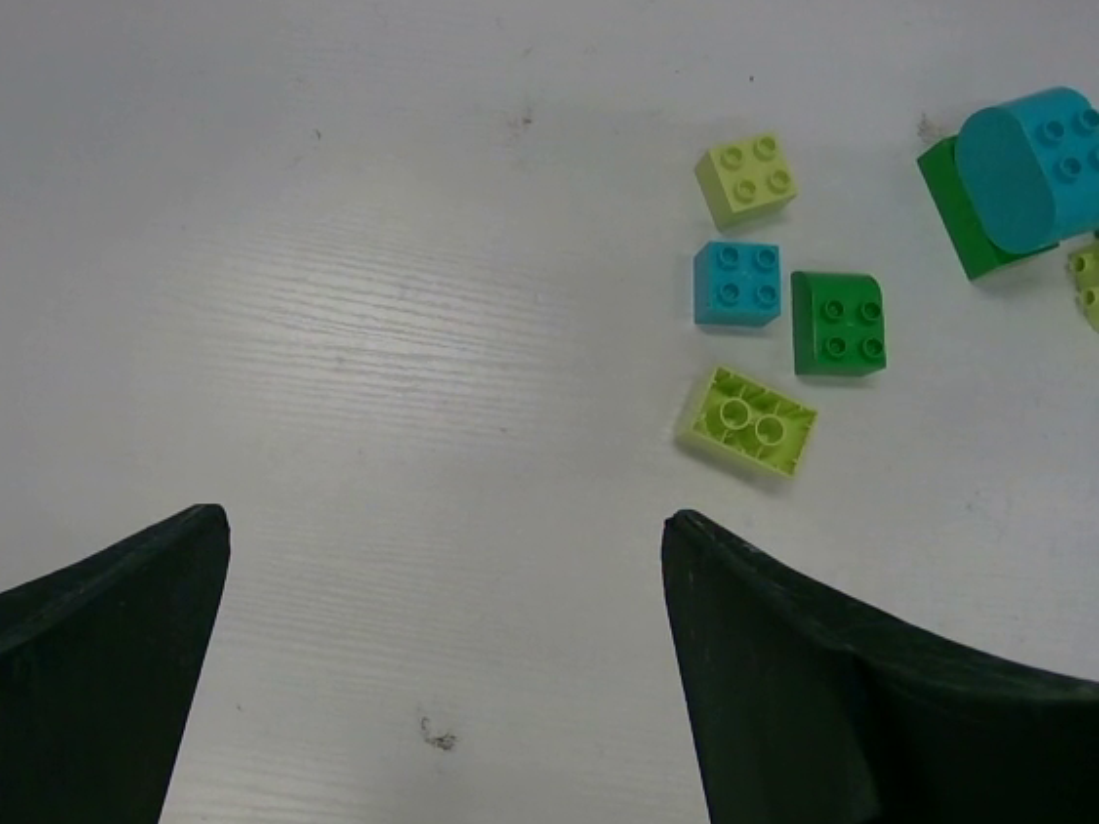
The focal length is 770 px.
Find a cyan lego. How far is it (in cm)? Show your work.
Location: (1027, 153)
Endpoints: (1015, 99), (1058, 241)
Size in the image = sqrt((1058 - 1015)^2 + (241 - 99)^2) = 148 px
Real size ≈ 5.9 cm
Distance from the camera = focal length * real size / size in the image = 770 * 5.9 / 148 = 30.7 cm
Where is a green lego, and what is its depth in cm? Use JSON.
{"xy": [736, 416], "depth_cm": 31.8}
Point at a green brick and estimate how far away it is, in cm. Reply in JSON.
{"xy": [978, 254], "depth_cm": 33.6}
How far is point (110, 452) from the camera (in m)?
0.317
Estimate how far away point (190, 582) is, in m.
0.130
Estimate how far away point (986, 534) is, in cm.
32.9
